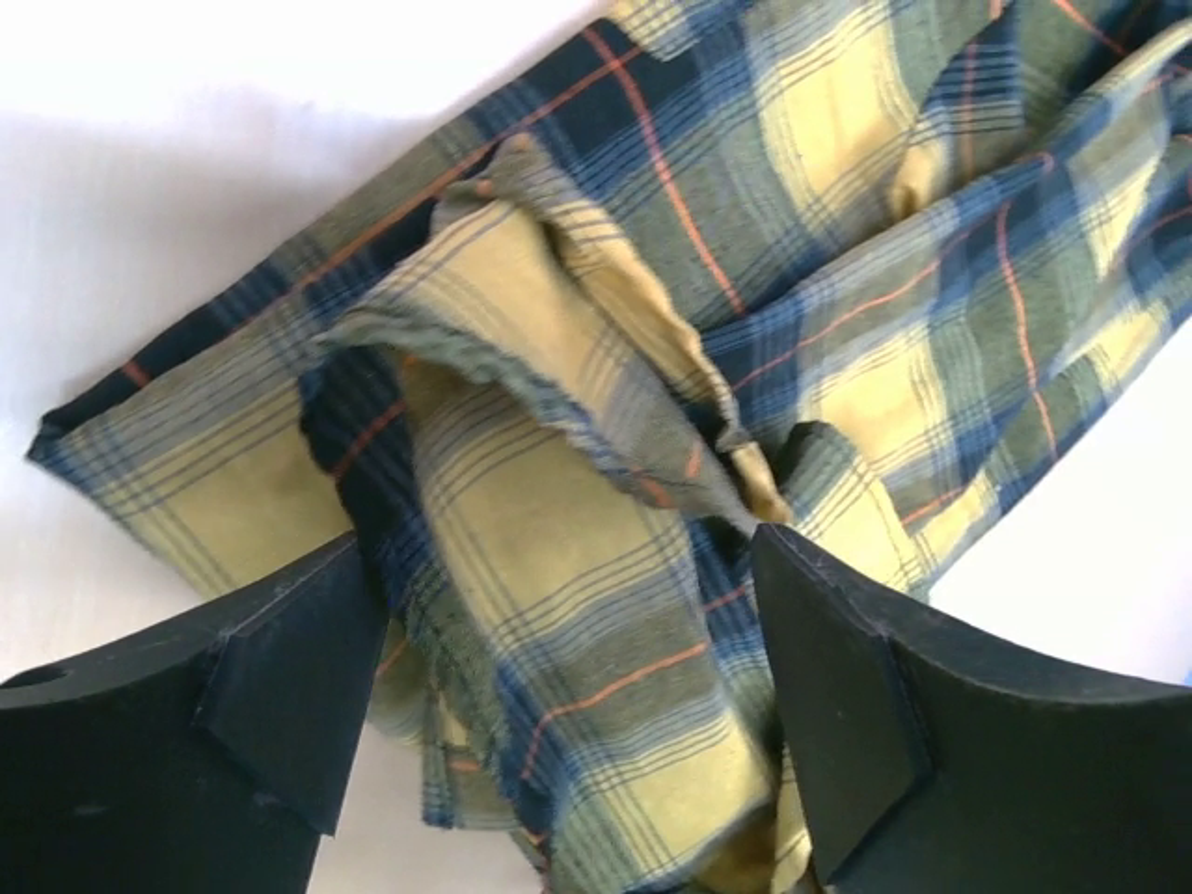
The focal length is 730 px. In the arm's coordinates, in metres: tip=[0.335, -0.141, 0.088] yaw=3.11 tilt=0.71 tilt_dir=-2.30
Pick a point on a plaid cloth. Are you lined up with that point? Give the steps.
Plaid cloth: at (812, 265)
Where the gripper would land if it went straight down: (530, 499)
Gap right in the picture ≈ 0.111 m
Gap up in the picture ≈ 0.044 m
Picture right, in the arm's axes = (cos(yaw), sin(yaw)) = (cos(3.11), sin(3.11)) = (-1.000, 0.032)
Picture up, in the arm's axes = (-sin(yaw), cos(yaw)) = (-0.032, -1.000)
Move = gap right × picture right + gap up × picture up = 0.111 × (-1.000, 0.032) + 0.044 × (-0.032, -1.000) = (-0.112, -0.040) m
New position = tip + move = (0.335, -0.141) + (-0.112, -0.040) = (0.223, -0.181) m
Length of the move = √((-0.112)² + (-0.040)²) = 0.119 m
Lined up (within 0.02 m)? 0.119 ≥ 0.02, so no
